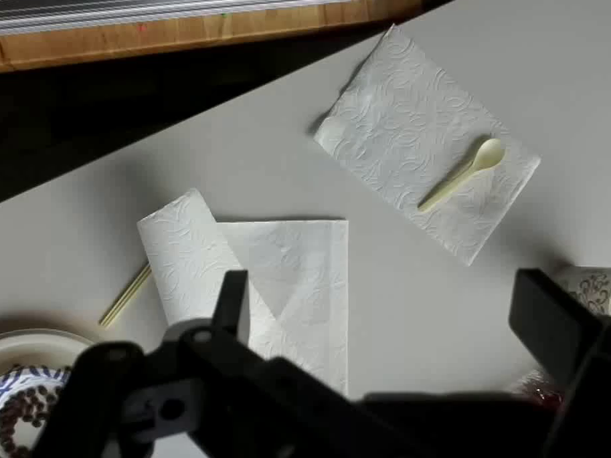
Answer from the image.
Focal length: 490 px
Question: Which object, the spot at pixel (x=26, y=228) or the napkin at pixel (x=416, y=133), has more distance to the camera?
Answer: The napkin at pixel (x=416, y=133).

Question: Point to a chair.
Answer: Not in view.

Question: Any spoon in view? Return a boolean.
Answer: True

